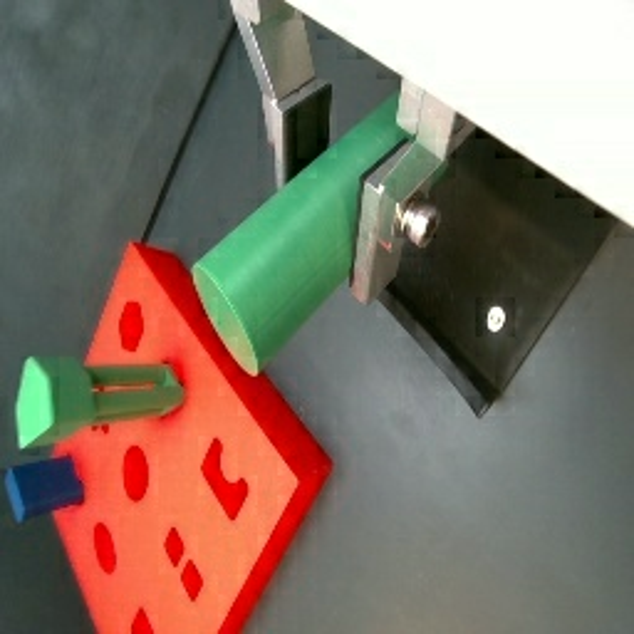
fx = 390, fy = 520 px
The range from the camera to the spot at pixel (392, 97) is 0.16 meters.
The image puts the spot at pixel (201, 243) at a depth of 0.37 meters.
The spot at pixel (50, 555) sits 0.43 meters from the camera.
